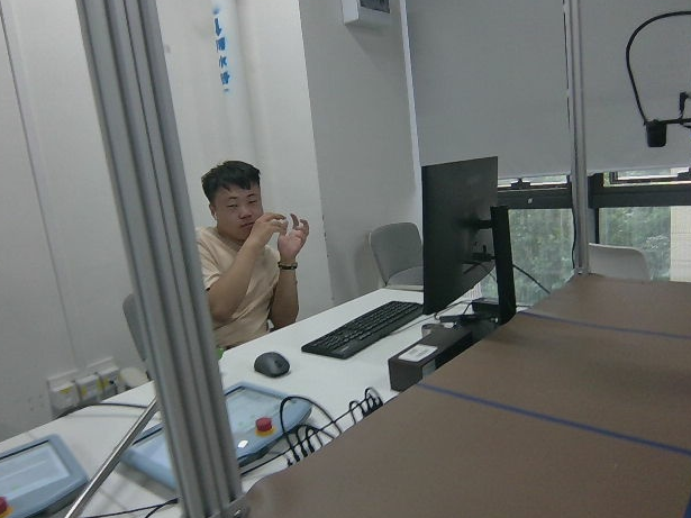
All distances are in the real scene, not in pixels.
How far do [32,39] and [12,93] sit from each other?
23.7cm

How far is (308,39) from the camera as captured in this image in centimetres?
232.8

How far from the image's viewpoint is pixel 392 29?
2.771 metres

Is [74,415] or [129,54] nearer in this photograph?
[129,54]

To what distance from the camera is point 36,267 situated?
2122 mm

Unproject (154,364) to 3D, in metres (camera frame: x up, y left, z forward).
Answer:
(-0.103, 0.187, 0.509)

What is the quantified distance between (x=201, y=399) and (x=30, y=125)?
2030 millimetres

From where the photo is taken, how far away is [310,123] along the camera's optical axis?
236.8 cm

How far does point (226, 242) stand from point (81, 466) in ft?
2.988

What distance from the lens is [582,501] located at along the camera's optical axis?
54.4 cm

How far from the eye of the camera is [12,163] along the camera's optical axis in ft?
6.718

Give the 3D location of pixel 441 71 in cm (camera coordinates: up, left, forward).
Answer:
(99.3, -50.5, 276.4)

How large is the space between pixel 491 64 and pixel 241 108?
1.259 m

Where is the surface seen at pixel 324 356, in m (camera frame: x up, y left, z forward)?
(-0.244, 0.053, 1.297)

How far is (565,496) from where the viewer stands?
1.827 ft

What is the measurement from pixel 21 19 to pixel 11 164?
573mm

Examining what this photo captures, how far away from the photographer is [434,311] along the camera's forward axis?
3.672 feet

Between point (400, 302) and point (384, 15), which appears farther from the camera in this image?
point (384, 15)

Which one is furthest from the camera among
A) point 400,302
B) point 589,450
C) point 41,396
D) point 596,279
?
point 41,396

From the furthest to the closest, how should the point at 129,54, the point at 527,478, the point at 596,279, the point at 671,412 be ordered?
1. the point at 596,279
2. the point at 671,412
3. the point at 527,478
4. the point at 129,54

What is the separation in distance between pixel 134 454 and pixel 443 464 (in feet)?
1.739

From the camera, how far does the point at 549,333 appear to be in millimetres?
1017

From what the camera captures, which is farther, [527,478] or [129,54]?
[527,478]
